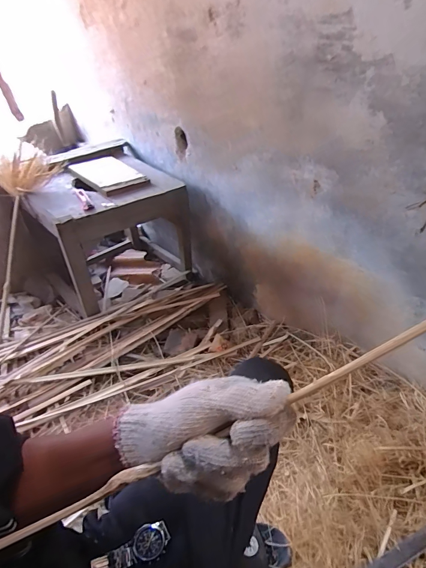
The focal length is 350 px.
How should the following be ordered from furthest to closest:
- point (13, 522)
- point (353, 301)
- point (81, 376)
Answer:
point (81, 376) > point (353, 301) > point (13, 522)

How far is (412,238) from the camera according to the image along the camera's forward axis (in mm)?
756

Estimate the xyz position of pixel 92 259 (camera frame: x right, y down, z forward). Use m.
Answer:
(-0.569, -0.107, 1.730)

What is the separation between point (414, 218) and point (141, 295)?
969mm

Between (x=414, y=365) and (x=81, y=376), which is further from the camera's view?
(x=81, y=376)

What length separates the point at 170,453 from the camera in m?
0.24

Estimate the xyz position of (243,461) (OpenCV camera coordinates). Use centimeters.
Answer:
(2.0, 11.9, 21.9)

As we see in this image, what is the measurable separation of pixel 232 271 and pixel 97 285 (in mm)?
631

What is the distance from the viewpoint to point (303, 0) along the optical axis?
0.75 m

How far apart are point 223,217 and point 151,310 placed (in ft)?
1.41

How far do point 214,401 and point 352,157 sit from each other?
28.90 inches

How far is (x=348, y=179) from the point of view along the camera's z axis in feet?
2.68

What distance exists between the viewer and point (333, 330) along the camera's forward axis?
105.2 cm

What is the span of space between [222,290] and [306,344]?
0.44 meters

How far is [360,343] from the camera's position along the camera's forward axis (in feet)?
3.24

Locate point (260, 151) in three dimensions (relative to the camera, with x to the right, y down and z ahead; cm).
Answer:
(13.1, -35.1, 96.7)

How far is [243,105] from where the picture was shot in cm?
98.5

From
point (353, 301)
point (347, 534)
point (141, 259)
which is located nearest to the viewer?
point (347, 534)

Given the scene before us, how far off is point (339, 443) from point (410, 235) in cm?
52.3

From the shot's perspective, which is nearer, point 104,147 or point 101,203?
point 101,203

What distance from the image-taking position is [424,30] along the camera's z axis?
591 mm

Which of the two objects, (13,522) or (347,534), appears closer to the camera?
(13,522)

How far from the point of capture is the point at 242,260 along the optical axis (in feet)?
4.01
